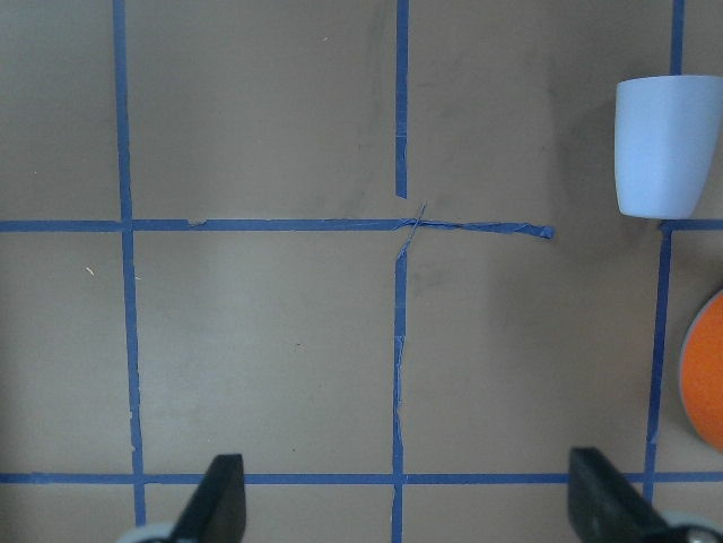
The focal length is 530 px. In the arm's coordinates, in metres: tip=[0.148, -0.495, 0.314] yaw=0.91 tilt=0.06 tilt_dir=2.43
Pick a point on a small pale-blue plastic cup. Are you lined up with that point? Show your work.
Small pale-blue plastic cup: pixel (669, 115)
Going straight down, the gripper lands at: (377, 317)
Gap right in the picture ~ 0.221 m
Gap up in the picture ~ 0.158 m
Picture right, in the arm's axes = (cos(yaw), sin(yaw)) = (cos(0.91), sin(0.91)) = (0.614, 0.790)
Picture up, in the arm's axes = (-sin(yaw), cos(yaw)) = (-0.790, 0.614)
Move = gap right * picture right + gap up * picture up = 0.221 * (0.614, 0.790) + 0.158 * (-0.790, 0.614) = (0.011, 0.272) m
New position = tip + move = (0.148, -0.495) + (0.011, 0.272) = (0.159, -0.223) m
Length of the move = sqrt(0.011**2 + 0.272**2) = 0.272 m
Lined up (within 0.02 m)? 0.272 >= 0.02, so no
